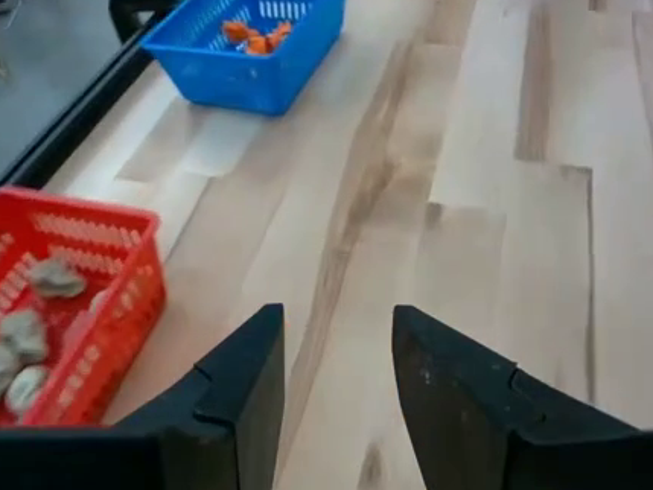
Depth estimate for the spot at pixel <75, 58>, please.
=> 2202 mm
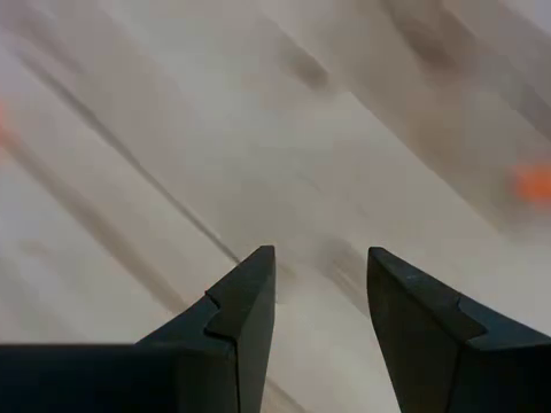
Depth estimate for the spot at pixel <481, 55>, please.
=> 130 mm
